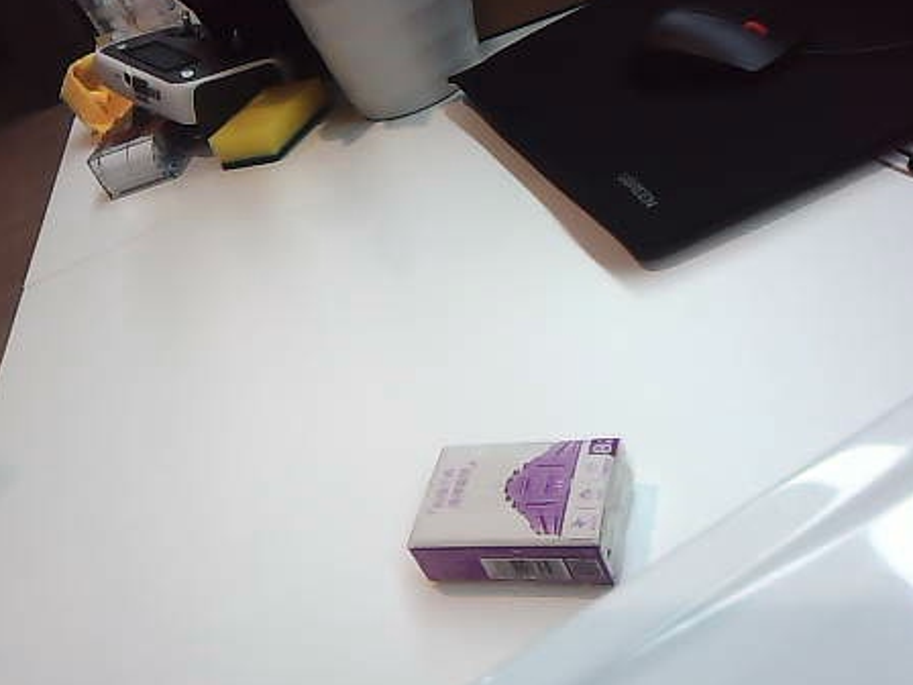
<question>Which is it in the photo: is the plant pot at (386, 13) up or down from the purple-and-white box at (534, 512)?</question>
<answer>up</answer>
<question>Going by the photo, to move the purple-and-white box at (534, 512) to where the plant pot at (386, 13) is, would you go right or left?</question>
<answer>left</answer>
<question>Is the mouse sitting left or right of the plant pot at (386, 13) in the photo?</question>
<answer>right</answer>
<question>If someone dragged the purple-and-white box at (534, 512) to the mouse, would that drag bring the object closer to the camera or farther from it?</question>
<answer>farther</answer>
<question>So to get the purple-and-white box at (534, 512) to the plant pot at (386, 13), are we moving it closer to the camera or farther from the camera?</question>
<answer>farther</answer>
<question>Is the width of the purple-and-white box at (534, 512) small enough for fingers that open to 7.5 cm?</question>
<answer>yep</answer>
